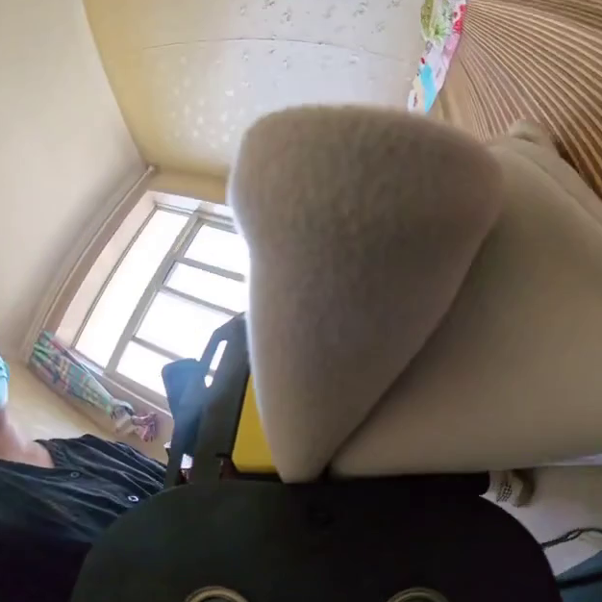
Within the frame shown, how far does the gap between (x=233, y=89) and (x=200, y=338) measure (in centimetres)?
231.7

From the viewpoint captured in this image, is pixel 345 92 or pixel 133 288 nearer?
pixel 345 92

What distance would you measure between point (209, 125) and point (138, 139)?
3.767 feet

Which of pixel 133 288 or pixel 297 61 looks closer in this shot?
pixel 297 61

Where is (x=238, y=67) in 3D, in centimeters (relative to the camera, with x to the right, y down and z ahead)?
(-51.8, -185.9, 165.3)

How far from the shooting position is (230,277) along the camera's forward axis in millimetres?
2832

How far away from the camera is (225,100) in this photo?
6.449 ft

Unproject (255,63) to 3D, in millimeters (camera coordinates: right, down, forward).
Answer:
(-376, -1834, 1601)

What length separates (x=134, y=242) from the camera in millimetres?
2946

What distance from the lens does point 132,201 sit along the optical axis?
276.3 cm

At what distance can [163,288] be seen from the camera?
275.0cm

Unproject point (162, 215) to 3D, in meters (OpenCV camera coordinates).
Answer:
(-1.806, -1.097, 3.142)

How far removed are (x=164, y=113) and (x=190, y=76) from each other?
620mm

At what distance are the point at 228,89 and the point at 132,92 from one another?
1.233 metres

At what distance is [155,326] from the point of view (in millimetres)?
2621

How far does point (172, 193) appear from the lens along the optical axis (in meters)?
2.885

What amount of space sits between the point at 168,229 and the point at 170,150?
95.7cm

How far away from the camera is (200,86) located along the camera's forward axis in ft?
6.128

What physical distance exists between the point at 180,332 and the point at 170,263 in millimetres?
803

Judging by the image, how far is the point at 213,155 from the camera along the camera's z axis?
8.572 ft
